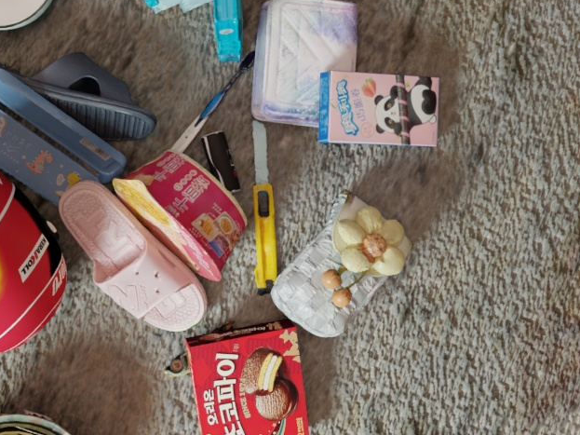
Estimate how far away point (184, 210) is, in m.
1.01
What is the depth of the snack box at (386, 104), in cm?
105.7
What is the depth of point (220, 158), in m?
1.09
